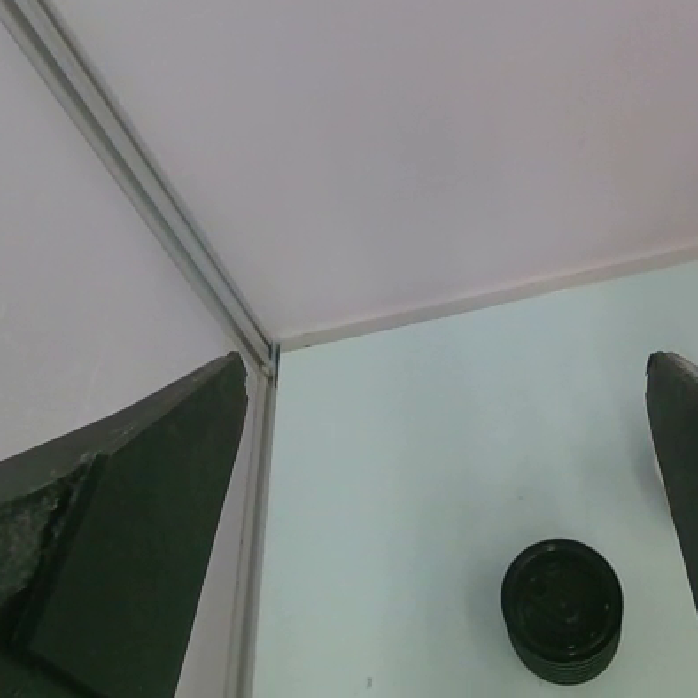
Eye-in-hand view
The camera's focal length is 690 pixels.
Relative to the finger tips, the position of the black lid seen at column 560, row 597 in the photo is lower.
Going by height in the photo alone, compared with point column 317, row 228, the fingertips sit lower.
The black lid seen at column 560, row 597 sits 446 millimeters from the gripper's fingertips.
